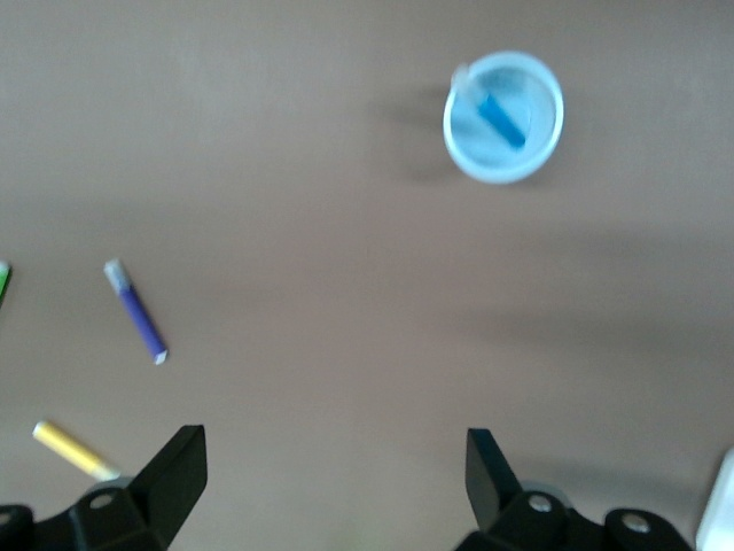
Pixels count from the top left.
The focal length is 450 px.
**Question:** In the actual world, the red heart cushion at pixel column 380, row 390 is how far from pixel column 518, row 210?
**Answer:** not visible

